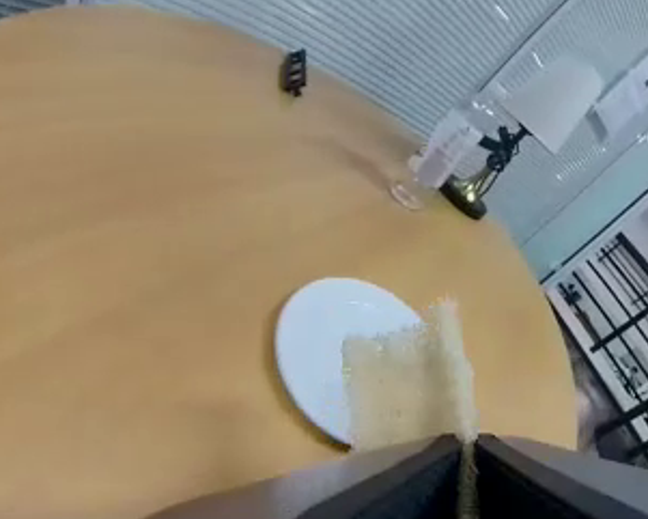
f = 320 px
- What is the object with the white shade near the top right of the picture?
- It is a lamp.
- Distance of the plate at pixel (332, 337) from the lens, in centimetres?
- The camera is 27.3 centimeters from the plate at pixel (332, 337).
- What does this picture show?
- A gripper holds a pale, thin, rough-edged piece of material over a round wooden table, with a white plate, a lamp and a few other items in view.
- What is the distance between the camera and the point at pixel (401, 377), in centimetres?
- Close to 12.2 centimeters.
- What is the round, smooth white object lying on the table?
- It is a plate.
